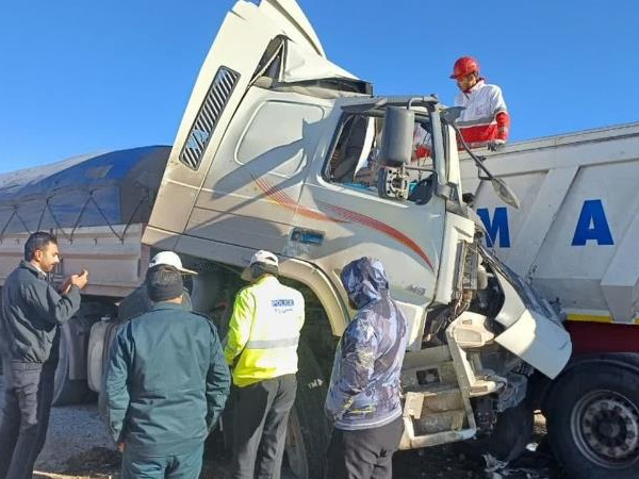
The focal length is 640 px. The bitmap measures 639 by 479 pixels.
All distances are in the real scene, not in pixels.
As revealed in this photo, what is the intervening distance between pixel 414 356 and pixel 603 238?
1.78m

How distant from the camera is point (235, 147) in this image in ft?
15.3

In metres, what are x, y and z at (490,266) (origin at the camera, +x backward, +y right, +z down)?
(-4.51, 1.21, 0.19)

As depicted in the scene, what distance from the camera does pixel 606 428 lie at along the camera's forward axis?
4586 mm

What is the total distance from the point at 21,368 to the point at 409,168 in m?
2.72

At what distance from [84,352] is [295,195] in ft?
11.3

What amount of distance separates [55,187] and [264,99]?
10.5 ft

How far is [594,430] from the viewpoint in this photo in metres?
4.66

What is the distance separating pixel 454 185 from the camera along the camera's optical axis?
413 cm

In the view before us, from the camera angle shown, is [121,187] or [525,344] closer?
[525,344]

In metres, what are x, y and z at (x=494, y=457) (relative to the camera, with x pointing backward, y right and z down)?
(-4.94, 1.36, 1.69)

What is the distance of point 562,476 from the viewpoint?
16.5 ft

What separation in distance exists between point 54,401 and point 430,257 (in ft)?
15.5

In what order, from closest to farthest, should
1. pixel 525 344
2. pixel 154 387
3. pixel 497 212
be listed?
1. pixel 154 387
2. pixel 525 344
3. pixel 497 212

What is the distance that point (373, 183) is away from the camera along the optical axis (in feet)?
14.0

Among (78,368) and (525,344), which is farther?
(78,368)

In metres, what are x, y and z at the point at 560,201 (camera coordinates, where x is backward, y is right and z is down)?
(-4.98, 1.90, -0.30)

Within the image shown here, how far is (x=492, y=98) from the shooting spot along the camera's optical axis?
557cm

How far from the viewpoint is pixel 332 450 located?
10.2ft

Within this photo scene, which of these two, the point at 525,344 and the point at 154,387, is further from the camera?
the point at 525,344

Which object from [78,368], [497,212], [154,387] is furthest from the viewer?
[78,368]

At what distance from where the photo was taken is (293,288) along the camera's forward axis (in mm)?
4158

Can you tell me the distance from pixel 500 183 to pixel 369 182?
956 mm
